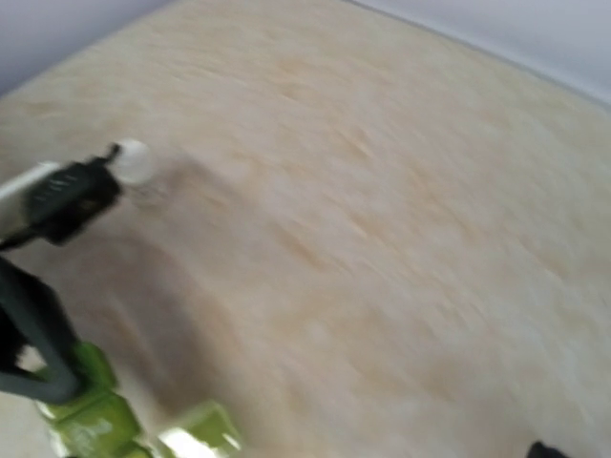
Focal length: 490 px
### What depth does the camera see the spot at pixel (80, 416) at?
8.6 inches

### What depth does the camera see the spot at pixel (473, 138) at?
16.8 inches

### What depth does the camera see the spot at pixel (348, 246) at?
14.4 inches

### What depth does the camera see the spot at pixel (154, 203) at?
16.2 inches

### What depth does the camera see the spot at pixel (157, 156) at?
18.3 inches

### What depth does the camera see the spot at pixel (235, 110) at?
19.5 inches

